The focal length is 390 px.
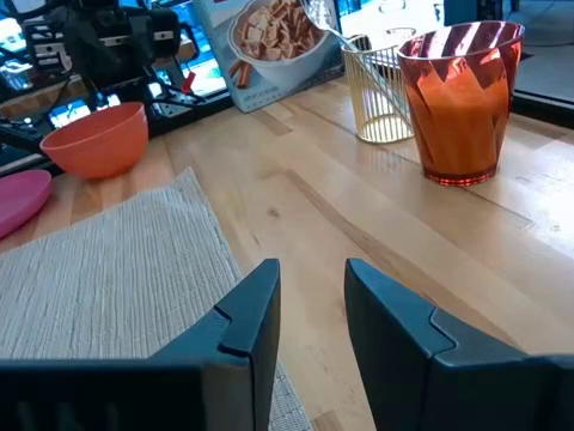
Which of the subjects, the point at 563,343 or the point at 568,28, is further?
the point at 568,28

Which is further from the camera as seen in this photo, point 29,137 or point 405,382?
point 29,137

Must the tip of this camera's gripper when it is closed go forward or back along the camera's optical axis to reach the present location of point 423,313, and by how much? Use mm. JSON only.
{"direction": "back", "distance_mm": 36}

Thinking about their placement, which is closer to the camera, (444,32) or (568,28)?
(444,32)

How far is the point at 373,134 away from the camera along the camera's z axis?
1.470ft

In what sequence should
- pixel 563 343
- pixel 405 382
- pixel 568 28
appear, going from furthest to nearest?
pixel 568 28 → pixel 563 343 → pixel 405 382

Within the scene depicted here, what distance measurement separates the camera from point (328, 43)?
647mm

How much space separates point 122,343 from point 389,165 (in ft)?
0.963

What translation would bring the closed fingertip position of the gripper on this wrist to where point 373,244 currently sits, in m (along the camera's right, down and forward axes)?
(0.059, 0.004, 0.199)

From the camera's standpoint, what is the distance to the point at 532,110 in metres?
0.404

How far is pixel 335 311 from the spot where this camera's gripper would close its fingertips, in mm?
164

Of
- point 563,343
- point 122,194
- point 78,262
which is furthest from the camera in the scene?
point 122,194

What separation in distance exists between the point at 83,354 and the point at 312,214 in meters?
0.220

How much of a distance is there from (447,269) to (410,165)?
0.150 m

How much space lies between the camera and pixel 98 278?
366 mm

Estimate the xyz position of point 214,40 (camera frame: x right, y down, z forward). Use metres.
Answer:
(-0.110, -0.267, 0.590)

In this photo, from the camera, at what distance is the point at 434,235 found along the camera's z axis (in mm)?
298

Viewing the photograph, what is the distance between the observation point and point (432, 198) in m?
0.336

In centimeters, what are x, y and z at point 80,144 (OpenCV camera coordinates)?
(-26.4, -9.1, 49.2)

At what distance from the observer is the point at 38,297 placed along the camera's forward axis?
0.364 metres

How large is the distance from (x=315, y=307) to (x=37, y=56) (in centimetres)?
45.2

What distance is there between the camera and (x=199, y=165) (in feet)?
1.727

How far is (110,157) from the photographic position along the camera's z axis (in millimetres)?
528

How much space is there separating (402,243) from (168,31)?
0.447 meters

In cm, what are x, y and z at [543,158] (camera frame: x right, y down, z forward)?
(22.5, -5.0, 33.9)

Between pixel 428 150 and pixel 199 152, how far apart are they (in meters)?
0.340

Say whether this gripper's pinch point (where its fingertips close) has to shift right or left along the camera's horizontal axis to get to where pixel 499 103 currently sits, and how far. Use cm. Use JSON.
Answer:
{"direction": "right", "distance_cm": 15.0}
